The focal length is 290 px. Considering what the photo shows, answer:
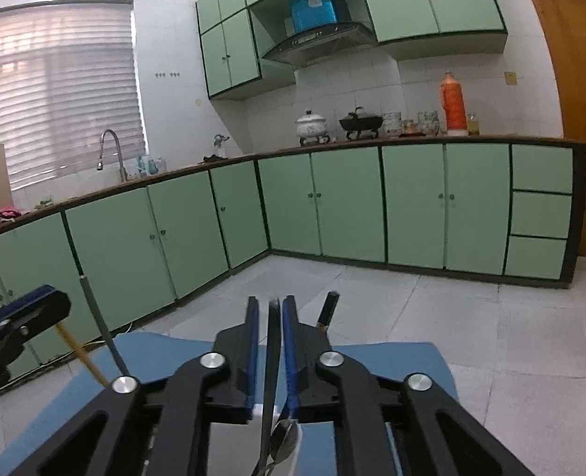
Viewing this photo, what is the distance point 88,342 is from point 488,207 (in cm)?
222.8

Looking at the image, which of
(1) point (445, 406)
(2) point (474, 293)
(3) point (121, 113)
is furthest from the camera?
(3) point (121, 113)

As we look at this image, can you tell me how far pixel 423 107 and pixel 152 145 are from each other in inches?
80.26

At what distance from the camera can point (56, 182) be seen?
4.484 feet

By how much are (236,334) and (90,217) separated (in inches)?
57.59

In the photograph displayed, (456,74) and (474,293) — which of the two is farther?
(456,74)

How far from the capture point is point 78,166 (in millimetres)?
1483

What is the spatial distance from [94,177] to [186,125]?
0.909 metres

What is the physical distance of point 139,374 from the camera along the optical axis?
38.6 centimetres

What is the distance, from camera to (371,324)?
1.266 m

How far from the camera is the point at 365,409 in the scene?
62 mm

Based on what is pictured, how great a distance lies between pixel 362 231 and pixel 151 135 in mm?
1705

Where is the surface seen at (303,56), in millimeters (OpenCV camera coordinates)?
(103, -1396, 1899)

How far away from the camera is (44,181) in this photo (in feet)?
4.242

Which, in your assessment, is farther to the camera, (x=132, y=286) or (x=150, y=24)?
(x=150, y=24)

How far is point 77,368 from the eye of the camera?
103.4 cm

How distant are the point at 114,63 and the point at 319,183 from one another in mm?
1808

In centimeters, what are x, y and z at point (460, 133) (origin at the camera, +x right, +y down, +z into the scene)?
(89.5, -53.8, 125.0)

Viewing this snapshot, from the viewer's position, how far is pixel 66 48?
121.0cm

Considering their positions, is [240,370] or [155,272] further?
[155,272]

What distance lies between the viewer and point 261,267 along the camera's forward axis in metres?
2.090

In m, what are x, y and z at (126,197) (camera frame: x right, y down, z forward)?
(-0.869, -0.210, 1.313)

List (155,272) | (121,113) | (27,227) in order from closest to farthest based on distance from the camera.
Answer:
(27,227)
(155,272)
(121,113)
